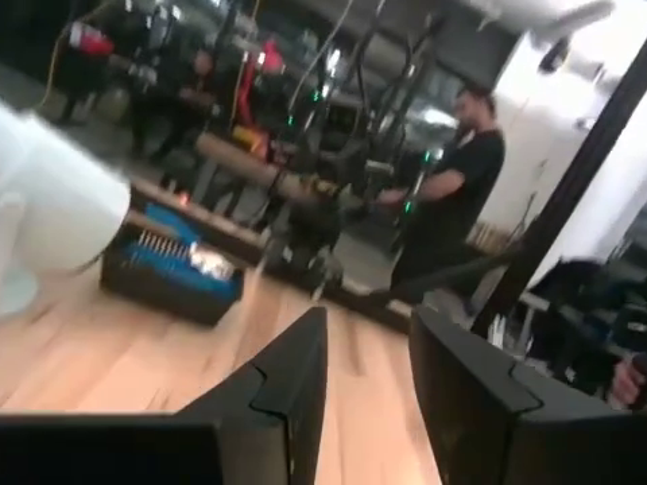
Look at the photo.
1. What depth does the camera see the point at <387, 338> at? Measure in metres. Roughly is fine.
Approximately 0.74 meters.
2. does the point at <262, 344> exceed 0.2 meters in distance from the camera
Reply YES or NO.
YES.
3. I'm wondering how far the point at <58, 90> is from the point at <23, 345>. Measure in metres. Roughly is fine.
Around 3.80 meters.
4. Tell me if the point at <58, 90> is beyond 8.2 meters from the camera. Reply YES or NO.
NO.
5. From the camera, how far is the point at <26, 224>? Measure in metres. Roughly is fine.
Depth: 0.32 meters.
